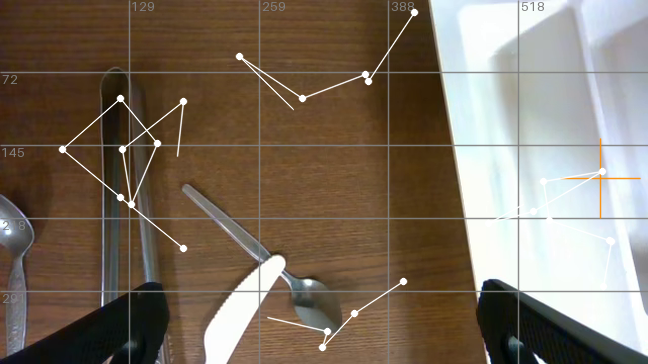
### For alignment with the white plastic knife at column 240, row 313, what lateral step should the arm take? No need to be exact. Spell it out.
Six centimetres left

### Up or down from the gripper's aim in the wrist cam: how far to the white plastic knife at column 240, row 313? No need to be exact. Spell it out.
Ten centimetres down

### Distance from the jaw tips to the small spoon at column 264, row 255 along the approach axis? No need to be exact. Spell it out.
Eleven centimetres

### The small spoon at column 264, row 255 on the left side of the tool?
Yep

